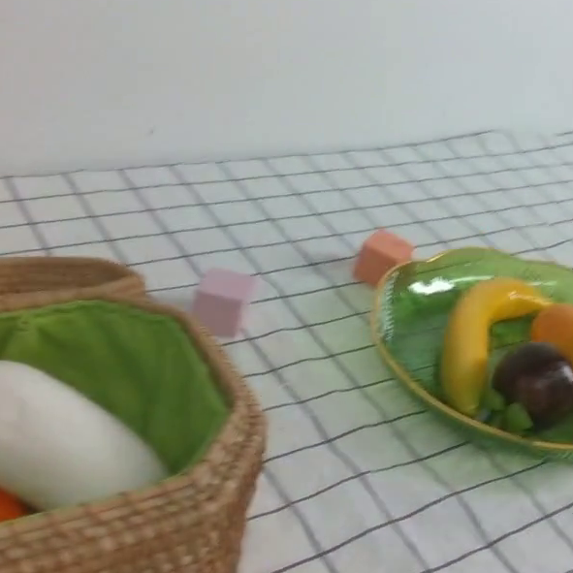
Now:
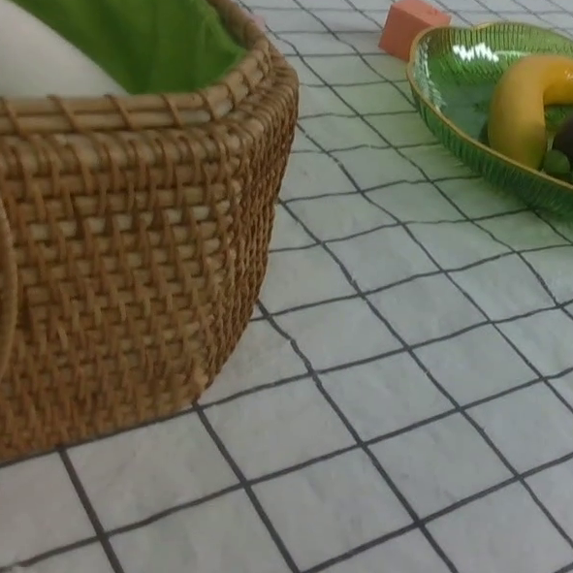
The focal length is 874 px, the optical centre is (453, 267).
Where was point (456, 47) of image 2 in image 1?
[415, 284]
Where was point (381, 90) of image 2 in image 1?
[352, 325]
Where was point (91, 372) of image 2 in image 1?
out of view
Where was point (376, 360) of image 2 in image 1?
out of view
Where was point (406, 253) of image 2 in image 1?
[362, 506]
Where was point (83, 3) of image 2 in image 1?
[104, 349]
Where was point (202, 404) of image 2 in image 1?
out of view
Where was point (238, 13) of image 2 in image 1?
[219, 374]
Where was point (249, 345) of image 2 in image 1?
out of view
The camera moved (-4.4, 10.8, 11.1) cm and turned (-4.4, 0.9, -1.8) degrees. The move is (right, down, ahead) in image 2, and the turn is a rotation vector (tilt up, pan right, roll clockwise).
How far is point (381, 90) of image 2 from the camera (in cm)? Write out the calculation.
In image 1: (352, 325)
Lens distortion: small
Without the rotation = (352, 325) rotated by (4.4, -0.9, 1.8) degrees = (338, 254)
Parallax in y = 254 − 90 = 164 px
Pixels from centre = 254 − 267 = -13 px
Depth = (focal length × move down − pixels from centre × move ahead) / parallax = (874 × 10.8 − (-13) × 11.1) / 164 = (9439.2 − (-144.3)) / 164 = 9583.5 / 164 = 58.4 cm
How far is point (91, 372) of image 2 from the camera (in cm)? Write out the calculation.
In image 1: out of view, so can't triangulate
Depth by eye ≈ 28.1 cm
